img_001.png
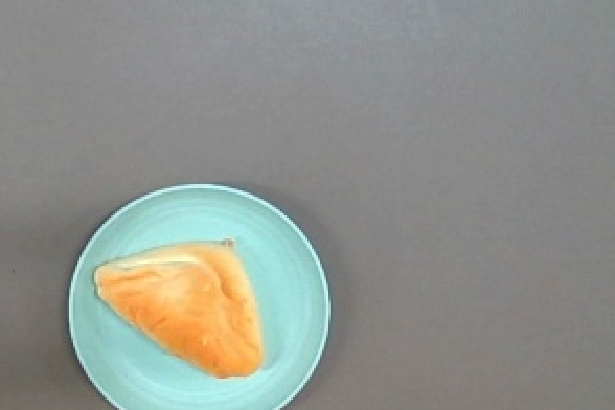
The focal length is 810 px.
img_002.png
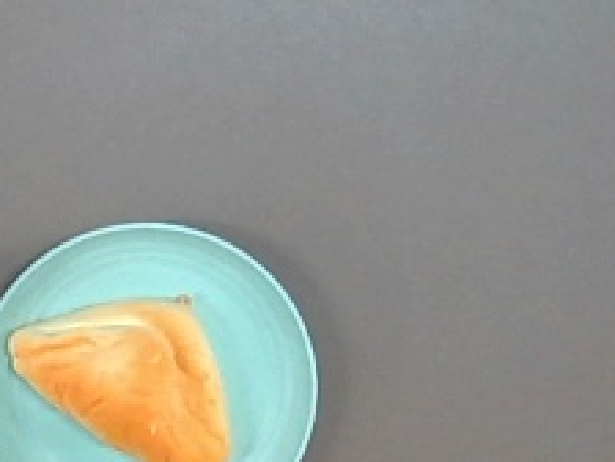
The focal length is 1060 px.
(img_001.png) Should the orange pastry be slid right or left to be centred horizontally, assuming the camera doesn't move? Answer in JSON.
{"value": "right"}
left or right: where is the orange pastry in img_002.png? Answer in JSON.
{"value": "left"}
